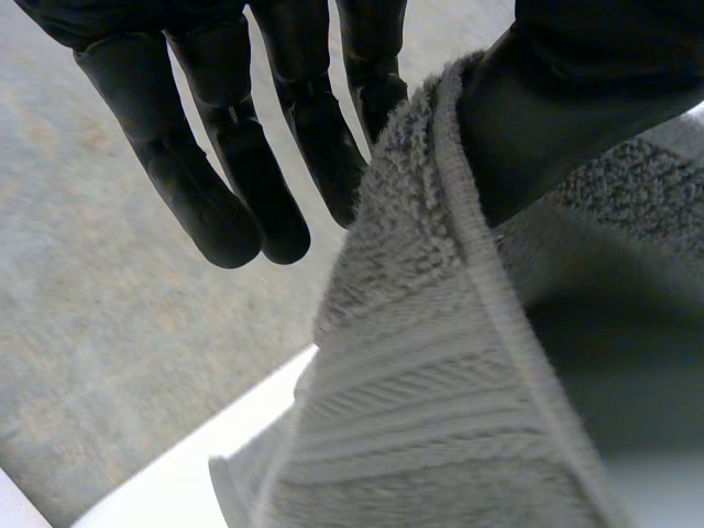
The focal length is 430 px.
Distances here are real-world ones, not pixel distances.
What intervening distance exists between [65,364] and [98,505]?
0.605 ft

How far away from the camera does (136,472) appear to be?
1.872 feet

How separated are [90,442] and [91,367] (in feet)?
0.320

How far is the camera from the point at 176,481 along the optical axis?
47.2 cm

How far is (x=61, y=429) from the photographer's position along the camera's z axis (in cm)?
55.0

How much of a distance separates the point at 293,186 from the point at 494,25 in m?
0.459

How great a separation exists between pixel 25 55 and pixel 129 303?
0.340 metres

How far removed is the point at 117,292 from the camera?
0.572 metres

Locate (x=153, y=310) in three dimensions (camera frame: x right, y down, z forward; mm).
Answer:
(-271, 59, 584)

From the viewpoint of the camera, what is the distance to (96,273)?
1.853 feet

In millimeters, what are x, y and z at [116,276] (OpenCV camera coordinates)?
(-315, 12, 571)

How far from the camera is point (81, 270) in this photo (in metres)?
0.560

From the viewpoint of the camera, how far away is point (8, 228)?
1.763ft

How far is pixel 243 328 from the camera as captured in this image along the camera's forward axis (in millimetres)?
616

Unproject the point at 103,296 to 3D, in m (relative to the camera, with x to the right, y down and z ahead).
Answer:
(-0.329, 0.038, 0.567)

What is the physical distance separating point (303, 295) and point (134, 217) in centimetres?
25.3

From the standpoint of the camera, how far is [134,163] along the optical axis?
580 millimetres

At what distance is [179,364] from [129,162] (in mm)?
283

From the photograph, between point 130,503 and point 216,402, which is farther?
point 216,402

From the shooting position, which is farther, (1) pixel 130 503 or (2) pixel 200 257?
(2) pixel 200 257
